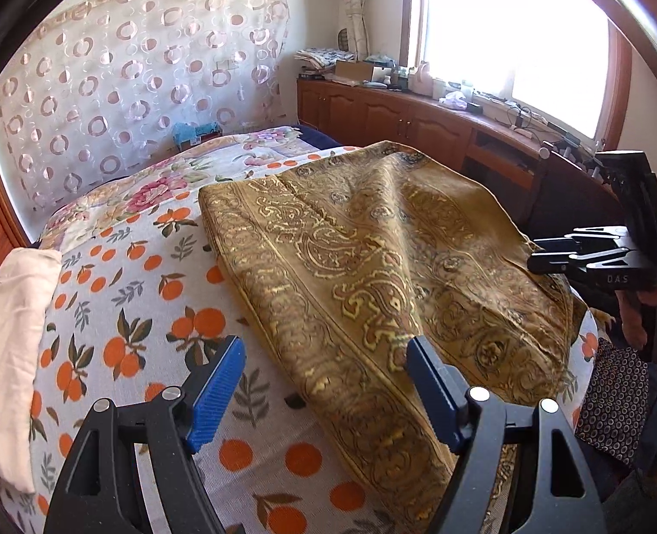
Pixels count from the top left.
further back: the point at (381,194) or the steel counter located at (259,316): steel counter not found
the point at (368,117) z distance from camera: 1.455 m
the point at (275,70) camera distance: 1.586 m
